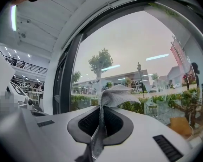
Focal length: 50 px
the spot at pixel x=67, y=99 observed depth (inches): 24.3
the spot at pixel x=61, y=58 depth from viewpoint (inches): 45.7
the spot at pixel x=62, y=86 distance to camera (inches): 23.4
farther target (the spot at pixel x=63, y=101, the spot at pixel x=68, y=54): spot at pixel x=68, y=54
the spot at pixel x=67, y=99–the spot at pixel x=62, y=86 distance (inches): 7.0
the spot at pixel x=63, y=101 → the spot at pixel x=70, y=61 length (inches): 22.8
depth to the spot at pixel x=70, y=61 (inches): 28.2
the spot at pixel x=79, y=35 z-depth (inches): 34.2
